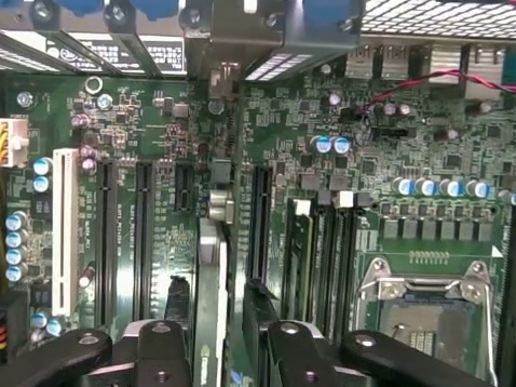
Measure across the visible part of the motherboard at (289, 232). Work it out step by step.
True span ~ 27.1 cm
Edges: (7, 251), (509, 218)
Span in the image = sqrt((509 - 7)**2 + (251 - 218)**2) = 503 px
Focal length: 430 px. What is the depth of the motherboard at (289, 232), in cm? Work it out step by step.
Depth = focal length * true span / span in the image = 430 * 27.1 / 503 = 23.2 cm
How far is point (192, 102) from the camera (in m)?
0.224
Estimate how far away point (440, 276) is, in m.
0.233
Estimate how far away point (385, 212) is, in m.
0.230
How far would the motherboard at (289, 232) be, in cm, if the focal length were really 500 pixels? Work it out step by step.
Depth = focal length * true span / span in the image = 500 * 27.1 / 503 = 26.9 cm
